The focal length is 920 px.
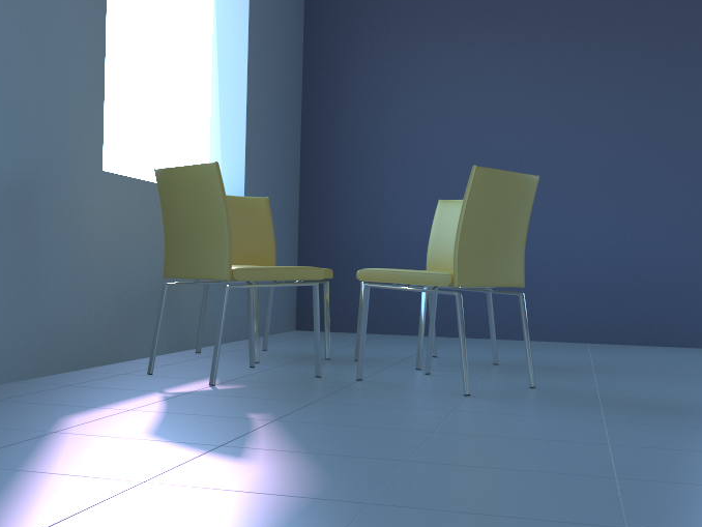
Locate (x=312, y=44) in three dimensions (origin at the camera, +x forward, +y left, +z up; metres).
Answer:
(5.69, 0.24, 1.35)

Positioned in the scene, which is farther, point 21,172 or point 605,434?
point 21,172

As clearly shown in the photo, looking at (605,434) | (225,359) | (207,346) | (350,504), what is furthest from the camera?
(207,346)

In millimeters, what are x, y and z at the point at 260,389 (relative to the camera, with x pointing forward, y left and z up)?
(2792, 277, -386)

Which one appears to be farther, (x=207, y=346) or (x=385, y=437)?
(x=207, y=346)

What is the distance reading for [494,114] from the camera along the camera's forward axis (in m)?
5.42

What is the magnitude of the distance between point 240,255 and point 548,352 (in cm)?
162

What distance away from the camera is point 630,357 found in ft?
14.4

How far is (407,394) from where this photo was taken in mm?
2777

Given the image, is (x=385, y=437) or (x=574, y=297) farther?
(x=574, y=297)

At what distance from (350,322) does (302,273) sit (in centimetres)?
254

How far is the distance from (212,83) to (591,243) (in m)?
2.30

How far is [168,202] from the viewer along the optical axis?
10.0 ft

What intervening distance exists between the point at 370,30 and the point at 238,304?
6.52 ft

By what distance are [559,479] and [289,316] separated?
396 cm

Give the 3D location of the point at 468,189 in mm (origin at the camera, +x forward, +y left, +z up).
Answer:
(2817, -357, 223)

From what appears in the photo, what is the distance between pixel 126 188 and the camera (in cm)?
349

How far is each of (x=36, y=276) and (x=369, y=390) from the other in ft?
3.68

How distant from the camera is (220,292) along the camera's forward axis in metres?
4.44

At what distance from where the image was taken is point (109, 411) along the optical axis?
7.48 ft

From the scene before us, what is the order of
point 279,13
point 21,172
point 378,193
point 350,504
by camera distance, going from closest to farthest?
point 350,504
point 21,172
point 279,13
point 378,193

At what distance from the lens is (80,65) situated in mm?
3141

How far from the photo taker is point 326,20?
18.6 ft
